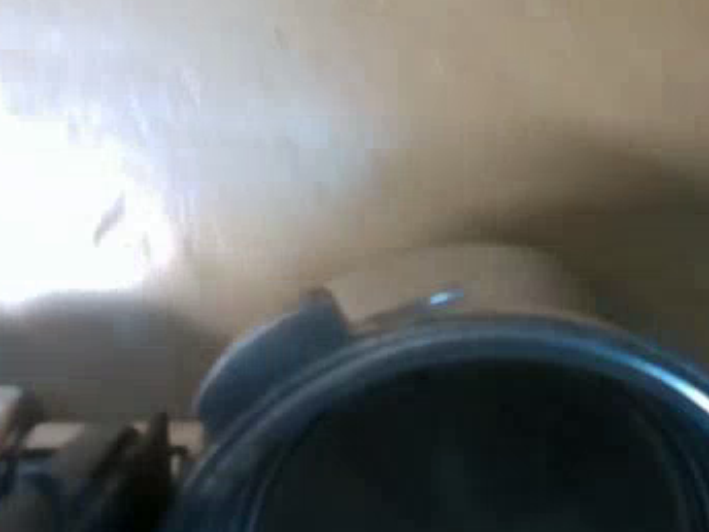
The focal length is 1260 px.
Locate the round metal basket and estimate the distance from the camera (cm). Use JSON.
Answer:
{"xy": [485, 512], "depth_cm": 13.1}

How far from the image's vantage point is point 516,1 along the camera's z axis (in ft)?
0.47

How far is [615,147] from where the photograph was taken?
0.14 m

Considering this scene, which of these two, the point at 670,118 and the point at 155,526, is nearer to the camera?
the point at 155,526

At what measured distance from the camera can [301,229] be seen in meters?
0.15

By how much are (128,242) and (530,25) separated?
0.05 m

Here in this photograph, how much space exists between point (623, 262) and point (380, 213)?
2.9 centimetres

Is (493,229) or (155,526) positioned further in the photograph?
(493,229)

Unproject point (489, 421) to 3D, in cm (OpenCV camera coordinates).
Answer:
(1.4, 1.6, 13.2)

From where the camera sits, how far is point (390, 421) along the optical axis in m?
0.13

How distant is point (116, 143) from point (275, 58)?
2.1 cm

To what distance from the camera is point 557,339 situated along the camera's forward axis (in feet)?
0.34

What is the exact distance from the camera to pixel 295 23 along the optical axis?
14.6 centimetres

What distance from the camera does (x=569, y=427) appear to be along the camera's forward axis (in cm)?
13.1

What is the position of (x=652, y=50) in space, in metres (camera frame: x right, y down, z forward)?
(0.034, -0.025, 0.141)

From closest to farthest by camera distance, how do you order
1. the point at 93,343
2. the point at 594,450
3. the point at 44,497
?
the point at 44,497 → the point at 594,450 → the point at 93,343

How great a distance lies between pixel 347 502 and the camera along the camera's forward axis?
13.0cm
